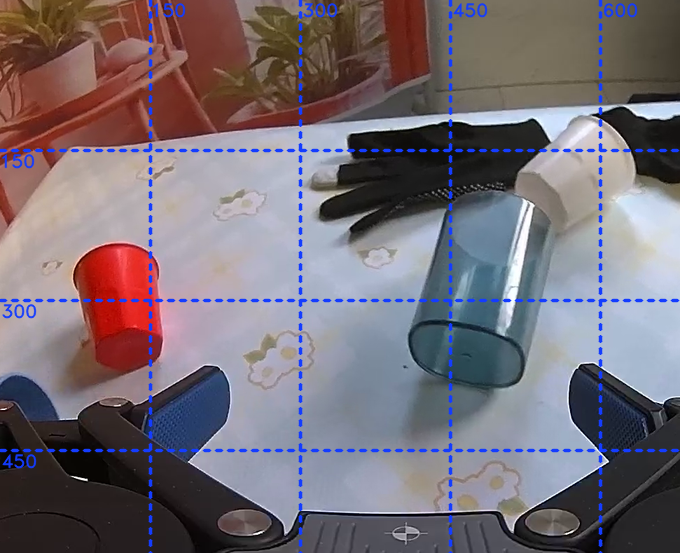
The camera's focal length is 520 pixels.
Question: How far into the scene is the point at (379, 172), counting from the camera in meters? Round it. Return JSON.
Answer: {"estimate_m": 0.42}

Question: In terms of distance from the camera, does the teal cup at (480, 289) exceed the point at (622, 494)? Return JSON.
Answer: {"estimate": true}

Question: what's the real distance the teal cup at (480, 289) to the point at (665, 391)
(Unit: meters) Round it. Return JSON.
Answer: {"estimate_m": 0.13}

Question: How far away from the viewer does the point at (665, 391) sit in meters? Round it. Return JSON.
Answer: {"estimate_m": 0.25}

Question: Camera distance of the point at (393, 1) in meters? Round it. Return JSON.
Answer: {"estimate_m": 0.94}

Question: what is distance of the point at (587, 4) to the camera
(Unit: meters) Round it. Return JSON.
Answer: {"estimate_m": 1.13}

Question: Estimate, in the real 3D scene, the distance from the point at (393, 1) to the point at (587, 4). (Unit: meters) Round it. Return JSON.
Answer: {"estimate_m": 0.60}

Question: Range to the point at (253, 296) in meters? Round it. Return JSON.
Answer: {"estimate_m": 0.36}

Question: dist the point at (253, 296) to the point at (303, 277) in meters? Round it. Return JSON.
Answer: {"estimate_m": 0.04}

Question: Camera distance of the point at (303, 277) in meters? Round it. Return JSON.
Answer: {"estimate_m": 0.37}

